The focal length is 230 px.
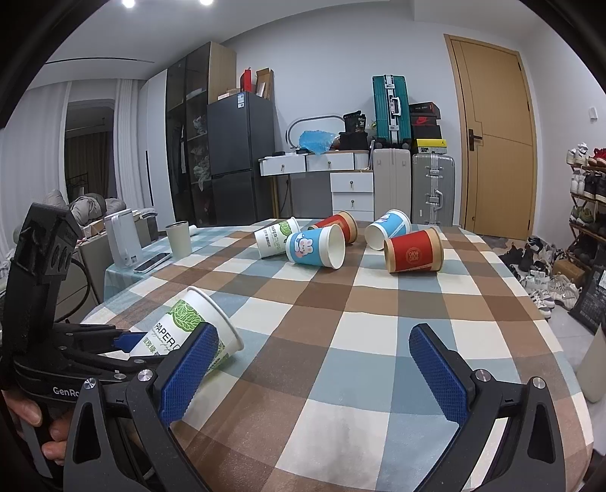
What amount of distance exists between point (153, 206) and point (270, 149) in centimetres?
188.1

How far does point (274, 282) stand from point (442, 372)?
30.3 cm

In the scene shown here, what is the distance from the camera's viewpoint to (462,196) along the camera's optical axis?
189.8cm

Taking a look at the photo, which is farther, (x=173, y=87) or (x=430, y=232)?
(x=173, y=87)

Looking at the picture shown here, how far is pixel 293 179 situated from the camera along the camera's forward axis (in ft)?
7.618

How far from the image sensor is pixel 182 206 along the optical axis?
2550mm

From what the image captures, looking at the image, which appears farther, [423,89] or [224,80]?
[224,80]

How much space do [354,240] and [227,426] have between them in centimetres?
41.2

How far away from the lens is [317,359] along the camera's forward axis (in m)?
0.204

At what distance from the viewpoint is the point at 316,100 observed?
196.3 cm

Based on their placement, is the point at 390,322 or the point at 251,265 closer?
the point at 390,322

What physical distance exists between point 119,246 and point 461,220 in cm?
263.4

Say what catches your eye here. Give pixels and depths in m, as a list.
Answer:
- white leaf cup (274, 236): 0.432 m
- phone (151, 261): 0.745 m
- red cup (412, 251): 0.323 m
- tumbler (178, 238): 0.684 m
- blue rabbit cup (316, 246): 0.362 m
- checked tablecloth (341, 302): 0.291 m

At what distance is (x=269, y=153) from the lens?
2194 millimetres

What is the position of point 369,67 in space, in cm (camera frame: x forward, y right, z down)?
(165.6, 55.2, -193.0)

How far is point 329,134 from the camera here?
1.814m

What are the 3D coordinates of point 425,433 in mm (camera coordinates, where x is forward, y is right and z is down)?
(116, 79, 122)

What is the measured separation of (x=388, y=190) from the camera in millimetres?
1694
